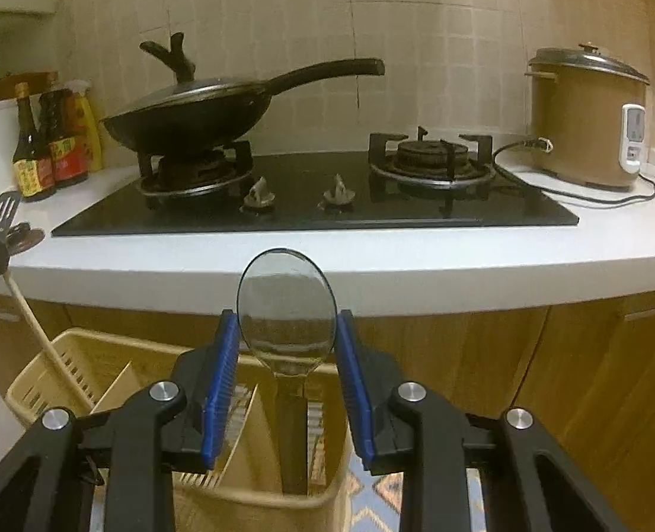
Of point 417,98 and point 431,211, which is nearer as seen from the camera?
point 431,211

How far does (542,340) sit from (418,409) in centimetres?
39.2

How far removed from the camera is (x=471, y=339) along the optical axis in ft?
1.228

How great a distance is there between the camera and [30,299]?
1.225 feet

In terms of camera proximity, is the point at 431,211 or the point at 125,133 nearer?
the point at 431,211

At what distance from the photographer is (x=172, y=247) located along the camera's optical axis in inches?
14.73

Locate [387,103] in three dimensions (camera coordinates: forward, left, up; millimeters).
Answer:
(790, -148, 375)

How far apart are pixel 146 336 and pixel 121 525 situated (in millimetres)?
386

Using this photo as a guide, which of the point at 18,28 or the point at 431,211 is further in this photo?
the point at 18,28

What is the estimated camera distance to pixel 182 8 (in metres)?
0.674

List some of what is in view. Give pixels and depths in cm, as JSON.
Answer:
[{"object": "rice cooker", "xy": [587, 117], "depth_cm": 47.9}, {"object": "black gas hob", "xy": [320, 200], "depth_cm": 46.6}, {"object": "white counter", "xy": [409, 265], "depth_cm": 32.3}, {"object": "lidded wok", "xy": [195, 117], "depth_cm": 46.3}, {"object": "steel spoon", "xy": [287, 313], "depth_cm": 12.4}]

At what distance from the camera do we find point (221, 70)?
755 millimetres

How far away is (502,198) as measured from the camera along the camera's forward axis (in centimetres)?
46.2

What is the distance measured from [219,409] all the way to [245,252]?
0.951 ft

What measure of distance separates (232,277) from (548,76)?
0.620 meters

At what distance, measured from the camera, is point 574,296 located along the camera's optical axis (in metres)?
0.329

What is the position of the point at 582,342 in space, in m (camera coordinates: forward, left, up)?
(0.388, -0.337, -0.106)

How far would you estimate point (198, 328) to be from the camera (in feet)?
1.200
